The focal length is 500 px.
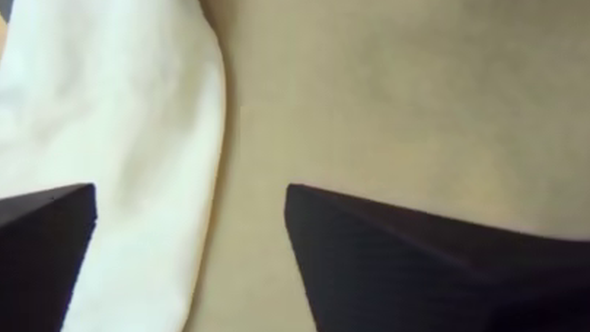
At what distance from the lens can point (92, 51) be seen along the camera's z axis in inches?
7.63

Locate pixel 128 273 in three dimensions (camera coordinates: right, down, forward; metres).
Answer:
(-0.076, 0.053, 0.226)

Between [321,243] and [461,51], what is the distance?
0.10 meters

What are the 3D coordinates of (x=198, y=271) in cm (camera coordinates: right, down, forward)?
(-4.1, 4.7, 21.6)

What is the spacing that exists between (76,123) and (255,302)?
4.43 inches

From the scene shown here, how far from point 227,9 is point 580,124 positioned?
0.14 metres

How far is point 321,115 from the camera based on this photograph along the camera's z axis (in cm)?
17.8

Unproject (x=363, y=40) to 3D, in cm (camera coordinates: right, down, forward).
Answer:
(2.4, -4.2, 16.6)

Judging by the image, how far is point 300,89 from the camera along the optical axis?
0.581 feet

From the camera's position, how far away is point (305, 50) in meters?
0.17

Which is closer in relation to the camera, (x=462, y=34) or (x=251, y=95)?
(x=462, y=34)

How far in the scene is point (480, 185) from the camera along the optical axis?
0.17 meters

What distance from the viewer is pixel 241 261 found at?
208mm

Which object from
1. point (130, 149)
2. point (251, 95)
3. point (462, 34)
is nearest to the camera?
point (462, 34)

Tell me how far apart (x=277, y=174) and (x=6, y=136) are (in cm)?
14.4

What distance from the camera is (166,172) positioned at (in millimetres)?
203

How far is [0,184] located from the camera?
23.7 centimetres

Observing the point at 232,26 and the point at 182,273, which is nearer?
the point at 232,26

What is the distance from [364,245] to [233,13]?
12.1 cm

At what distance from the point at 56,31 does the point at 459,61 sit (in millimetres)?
166

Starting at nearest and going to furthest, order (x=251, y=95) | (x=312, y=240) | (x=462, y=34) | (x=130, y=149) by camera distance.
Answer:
(x=312, y=240) → (x=462, y=34) → (x=251, y=95) → (x=130, y=149)

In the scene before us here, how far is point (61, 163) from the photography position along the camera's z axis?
0.716 ft

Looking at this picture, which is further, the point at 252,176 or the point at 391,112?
the point at 252,176
